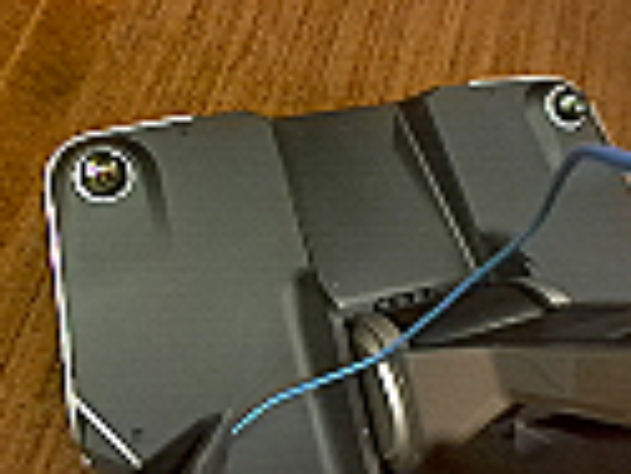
Question: If I'm looking through this camera, how far away is the spot at pixel (x=103, y=37)? (Unit: mm)
Answer: 733 mm

Question: If I'm looking through this camera, how far away is the spot at pixel (x=270, y=385)? (Unit: mm)
Answer: 409 mm

Question: If I'm looking through this camera, how far away is the spot at pixel (x=153, y=73)? (Unit: mm)
Answer: 738 mm

Question: If I'm looking through this camera, how far away is the spot at pixel (x=148, y=57)? (Unit: mm)
Answer: 735 mm

Question: If I'm looking through this camera, how far away is the spot at pixel (x=562, y=93)? (Unit: mm)
Answer: 582 mm

Question: If I'm looking through this camera, how far away is the spot at pixel (x=537, y=133)? (Unit: mm)
Answer: 562 mm

Question: i need the depth for the spot at pixel (x=315, y=234)
(Unit: mm)
Answer: 493 mm

